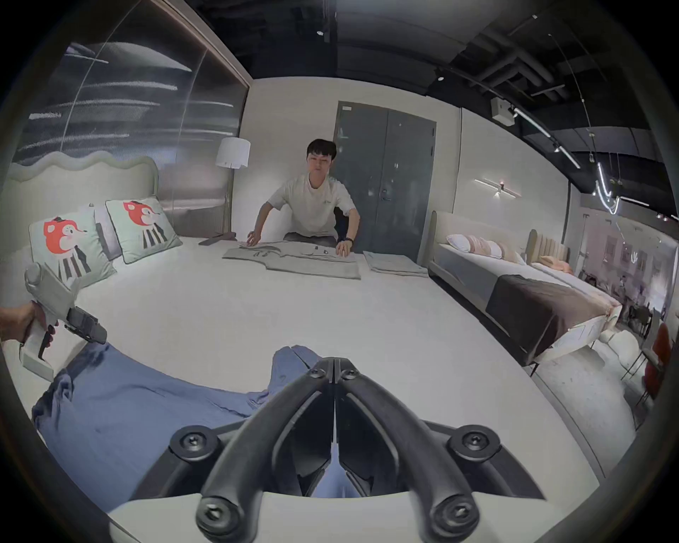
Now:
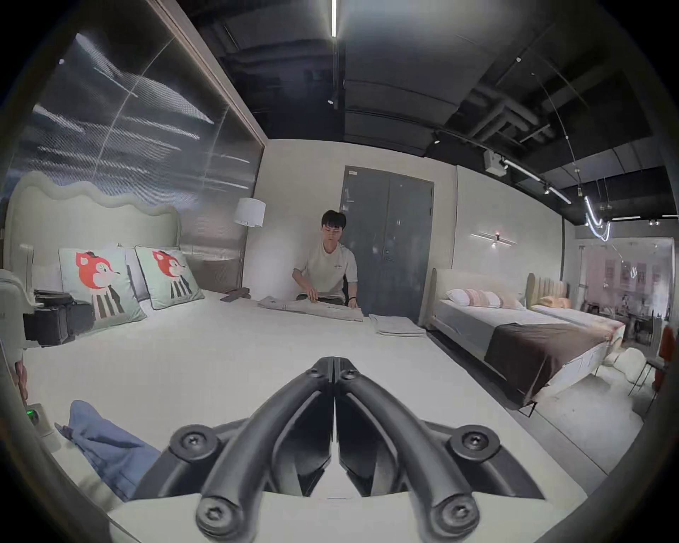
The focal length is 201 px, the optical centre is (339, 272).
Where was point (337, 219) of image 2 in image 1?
[326, 147]
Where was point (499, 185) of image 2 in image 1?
[507, 135]
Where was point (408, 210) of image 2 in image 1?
[407, 149]
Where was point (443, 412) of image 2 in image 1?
[455, 371]
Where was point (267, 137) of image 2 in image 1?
[251, 77]
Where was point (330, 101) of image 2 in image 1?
[320, 32]
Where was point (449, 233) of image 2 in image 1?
[451, 176]
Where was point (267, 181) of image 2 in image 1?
[253, 122]
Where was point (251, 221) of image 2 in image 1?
[235, 161]
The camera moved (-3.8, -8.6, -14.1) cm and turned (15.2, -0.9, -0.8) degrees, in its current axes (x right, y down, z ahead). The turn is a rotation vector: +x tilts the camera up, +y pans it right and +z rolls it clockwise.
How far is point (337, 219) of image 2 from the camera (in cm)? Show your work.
Same point in image 1: (326, 147)
Lens distortion: too large to triangulate
Depth ≈ 153.5 cm
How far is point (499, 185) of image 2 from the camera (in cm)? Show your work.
Same point in image 1: (507, 135)
Lens distortion: too large to triangulate
Depth ≈ 277.8 cm
